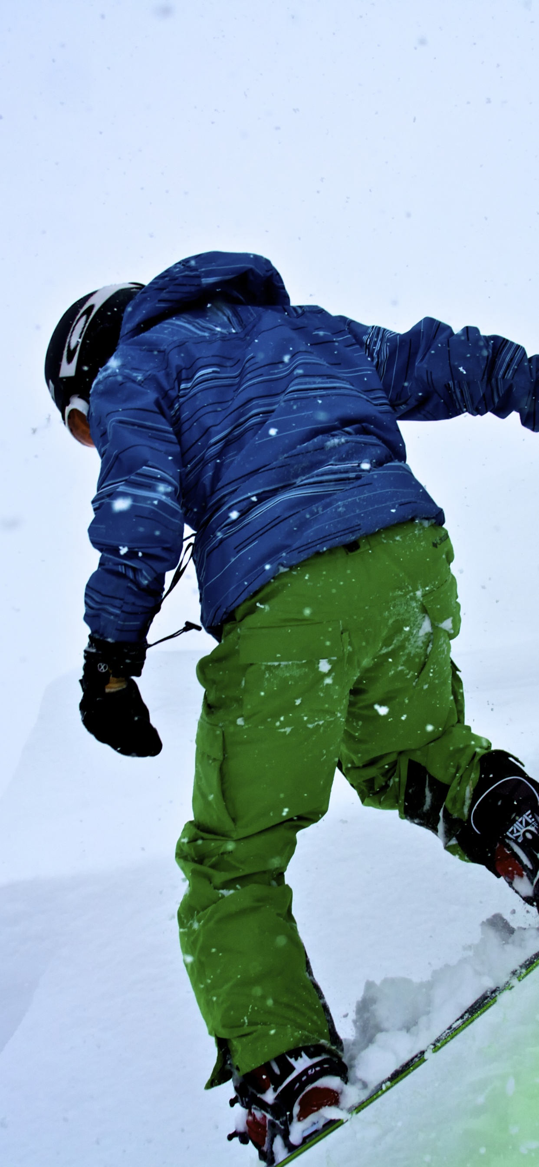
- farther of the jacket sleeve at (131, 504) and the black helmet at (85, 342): black helmet
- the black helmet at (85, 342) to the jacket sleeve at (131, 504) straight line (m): 0.50
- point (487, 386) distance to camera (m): 1.52
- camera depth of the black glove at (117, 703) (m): 1.38
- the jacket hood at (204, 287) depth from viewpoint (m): 1.37
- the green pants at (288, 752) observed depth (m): 1.22
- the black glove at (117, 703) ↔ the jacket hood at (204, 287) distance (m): 0.72
